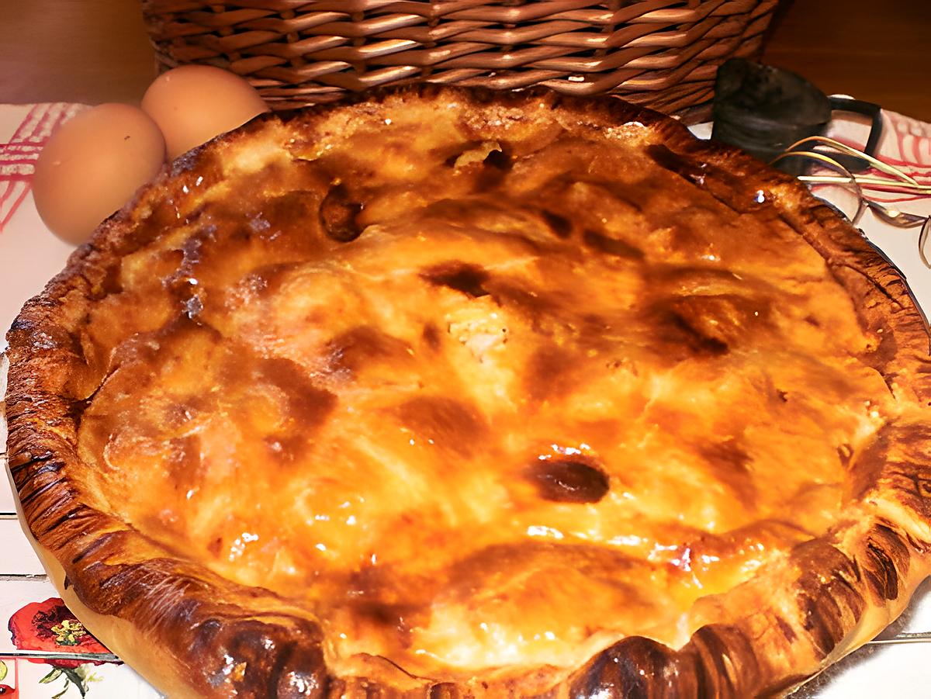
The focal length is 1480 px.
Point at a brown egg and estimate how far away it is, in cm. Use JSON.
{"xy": [94, 168], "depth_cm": 52.6}
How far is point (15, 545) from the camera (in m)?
0.436
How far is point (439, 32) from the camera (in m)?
0.555
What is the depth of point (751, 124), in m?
0.559
